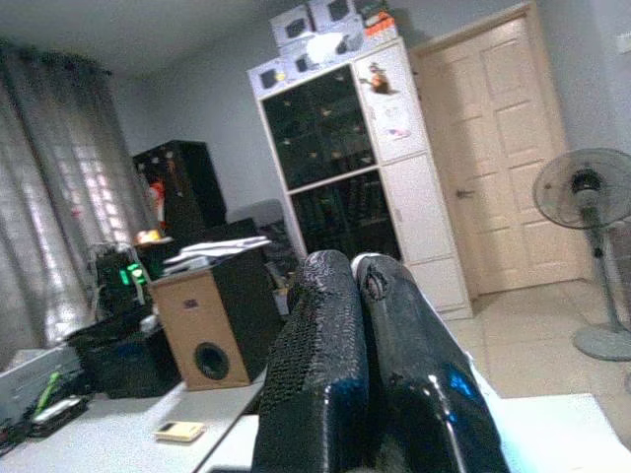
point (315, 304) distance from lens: 70 mm
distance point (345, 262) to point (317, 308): 19 mm
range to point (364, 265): 85 mm
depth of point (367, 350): 69 mm
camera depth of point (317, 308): 69 mm
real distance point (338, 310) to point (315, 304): 4 mm
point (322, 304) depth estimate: 70 mm
